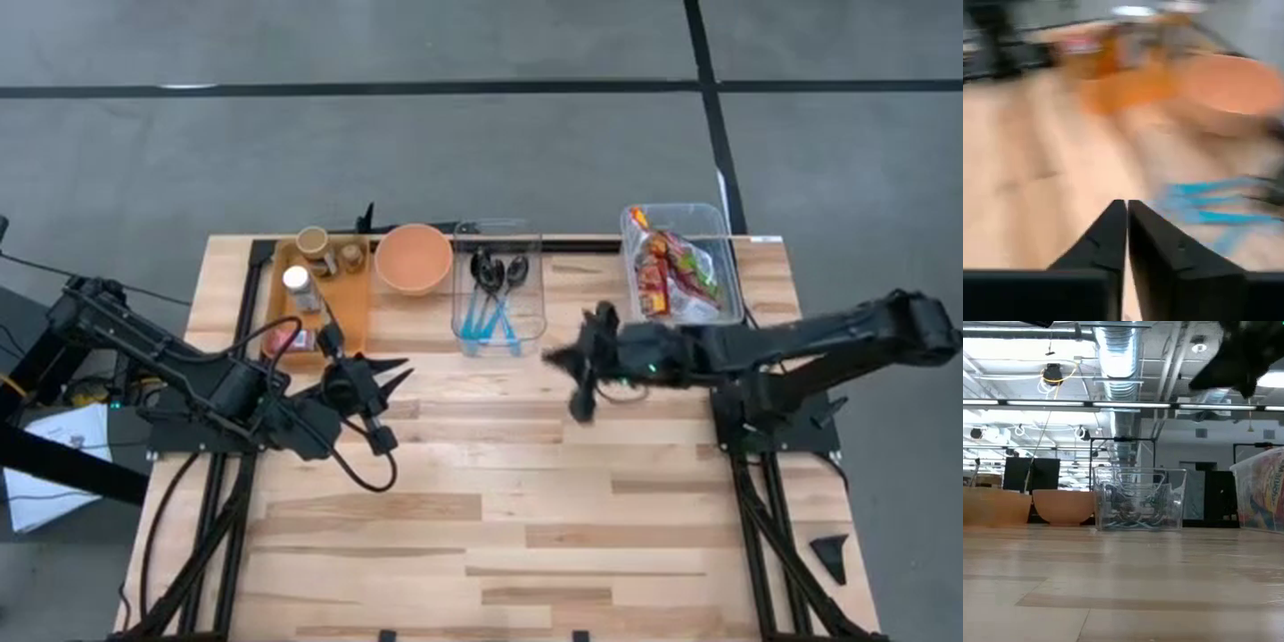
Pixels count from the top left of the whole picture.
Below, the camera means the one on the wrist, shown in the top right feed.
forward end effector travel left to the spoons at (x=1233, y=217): 8 in
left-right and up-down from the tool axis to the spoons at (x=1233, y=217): 6 in to the right; 5 in down
